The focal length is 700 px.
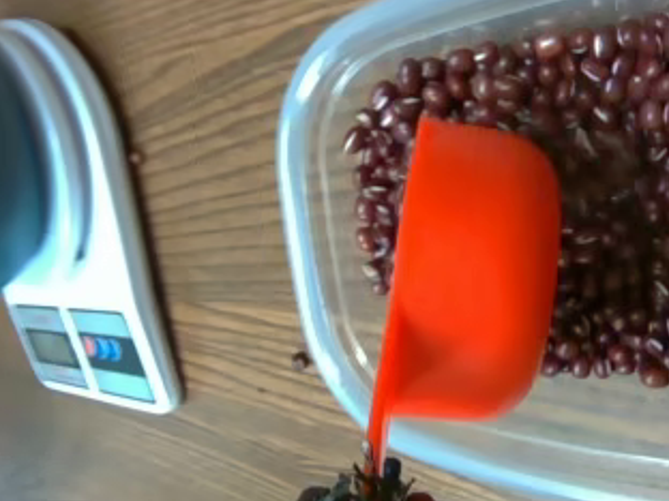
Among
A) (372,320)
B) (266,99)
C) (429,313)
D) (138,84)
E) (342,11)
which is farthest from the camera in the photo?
(138,84)

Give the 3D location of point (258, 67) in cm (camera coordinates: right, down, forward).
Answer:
(-3.1, -7.6, 29.5)

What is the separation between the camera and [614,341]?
177 millimetres

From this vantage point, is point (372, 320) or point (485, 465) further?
point (372, 320)

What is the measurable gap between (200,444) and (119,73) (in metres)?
0.20

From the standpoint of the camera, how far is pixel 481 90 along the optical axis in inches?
6.87

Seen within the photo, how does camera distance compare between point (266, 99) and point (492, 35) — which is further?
point (266, 99)

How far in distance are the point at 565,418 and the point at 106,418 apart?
1.078ft

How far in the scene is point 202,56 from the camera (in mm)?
317

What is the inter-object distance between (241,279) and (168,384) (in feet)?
0.28

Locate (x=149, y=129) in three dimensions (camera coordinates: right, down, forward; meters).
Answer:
(-0.092, -0.060, 0.357)

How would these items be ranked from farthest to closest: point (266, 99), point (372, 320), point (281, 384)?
point (281, 384), point (266, 99), point (372, 320)

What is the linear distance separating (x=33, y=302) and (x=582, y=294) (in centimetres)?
36.5

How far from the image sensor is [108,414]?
458 millimetres

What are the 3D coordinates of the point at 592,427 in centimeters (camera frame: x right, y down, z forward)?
(8.5, 5.8, 22.1)

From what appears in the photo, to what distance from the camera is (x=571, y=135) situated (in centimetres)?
17.0

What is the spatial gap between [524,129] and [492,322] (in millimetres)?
73

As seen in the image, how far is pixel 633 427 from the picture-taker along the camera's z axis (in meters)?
0.21

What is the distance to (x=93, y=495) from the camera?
1.655ft

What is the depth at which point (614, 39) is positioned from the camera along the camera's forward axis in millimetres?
156

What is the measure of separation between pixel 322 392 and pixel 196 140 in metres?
0.13

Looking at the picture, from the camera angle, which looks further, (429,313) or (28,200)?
(28,200)

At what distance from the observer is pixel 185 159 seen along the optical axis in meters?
0.34
